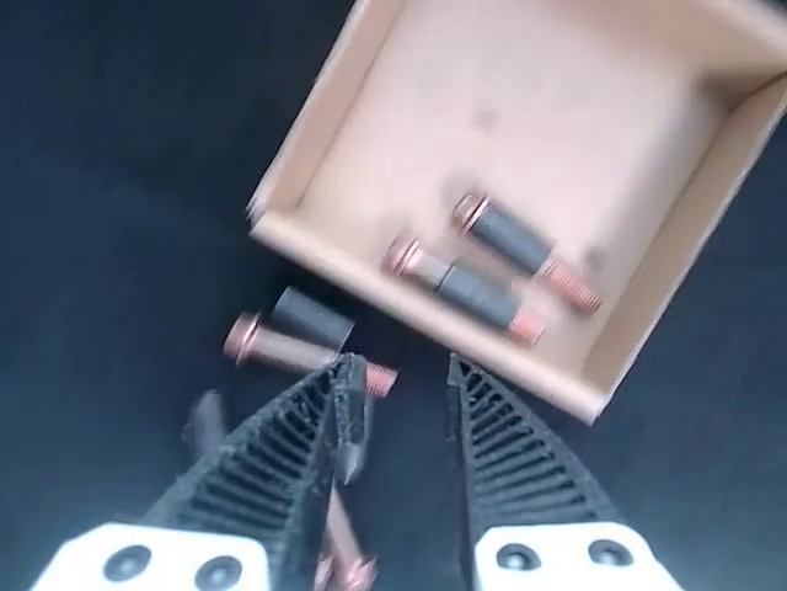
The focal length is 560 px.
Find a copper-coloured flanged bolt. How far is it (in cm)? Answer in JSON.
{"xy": [480, 218], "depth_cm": 24.6}
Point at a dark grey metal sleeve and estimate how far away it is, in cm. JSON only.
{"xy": [469, 289], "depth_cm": 24.3}
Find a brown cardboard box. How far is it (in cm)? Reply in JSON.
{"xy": [616, 120], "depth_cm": 25.4}
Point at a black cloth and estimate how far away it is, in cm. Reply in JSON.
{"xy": [149, 111], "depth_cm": 27.4}
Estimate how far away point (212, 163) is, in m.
0.272
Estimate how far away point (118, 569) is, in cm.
7.3
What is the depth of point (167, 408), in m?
0.274
